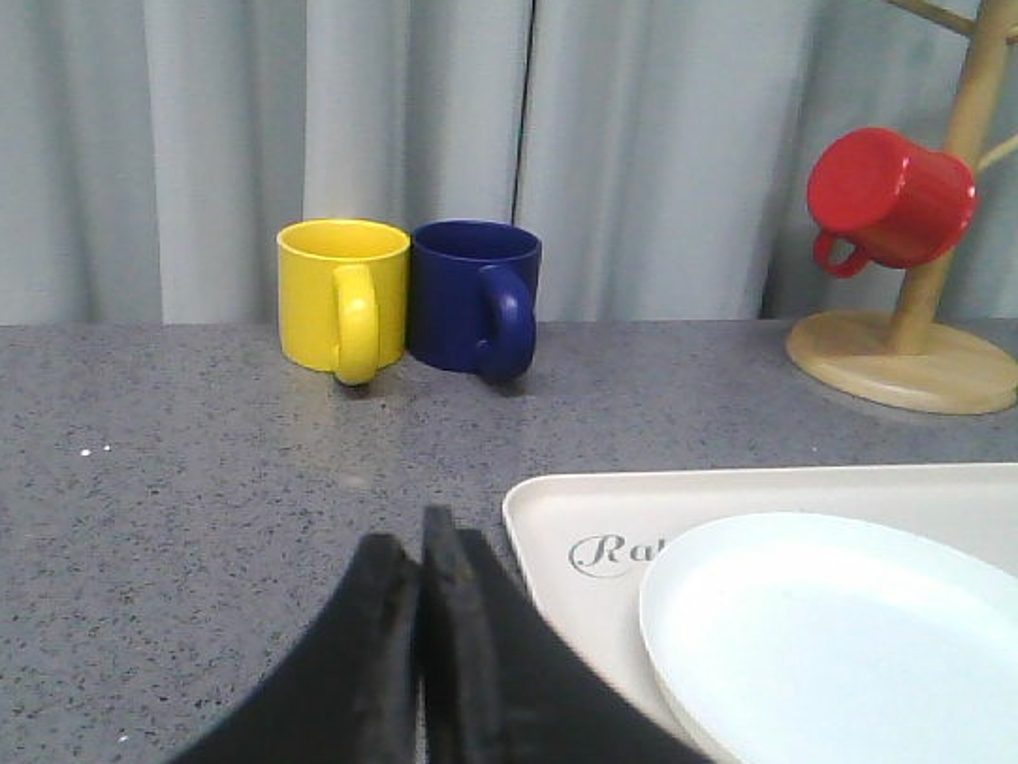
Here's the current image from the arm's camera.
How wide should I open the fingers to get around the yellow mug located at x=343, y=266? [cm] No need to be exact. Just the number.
8
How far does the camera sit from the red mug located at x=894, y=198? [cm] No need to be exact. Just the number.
53
